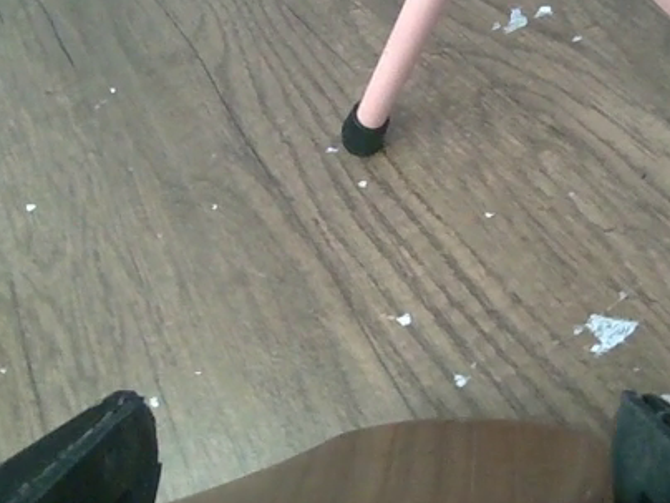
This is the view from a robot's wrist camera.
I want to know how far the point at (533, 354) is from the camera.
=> roughly 242 mm
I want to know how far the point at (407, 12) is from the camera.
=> roughly 212 mm
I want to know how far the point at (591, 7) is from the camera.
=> roughly 303 mm
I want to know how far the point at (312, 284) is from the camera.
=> roughly 281 mm
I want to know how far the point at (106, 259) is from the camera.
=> roughly 318 mm
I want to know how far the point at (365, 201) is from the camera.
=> roughly 291 mm
